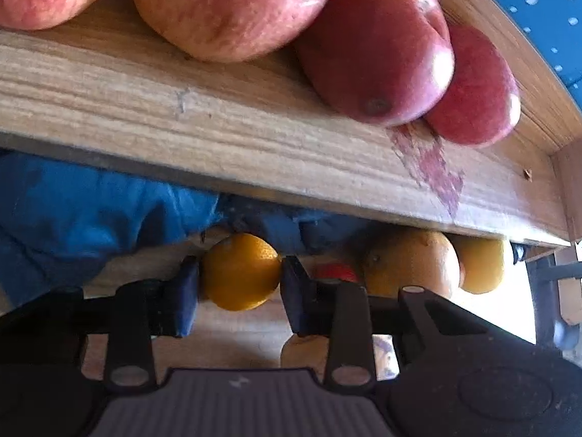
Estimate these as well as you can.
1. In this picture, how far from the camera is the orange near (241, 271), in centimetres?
14.6
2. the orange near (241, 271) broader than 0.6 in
Yes
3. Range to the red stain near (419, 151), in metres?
0.179
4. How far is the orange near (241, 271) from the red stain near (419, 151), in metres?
0.110
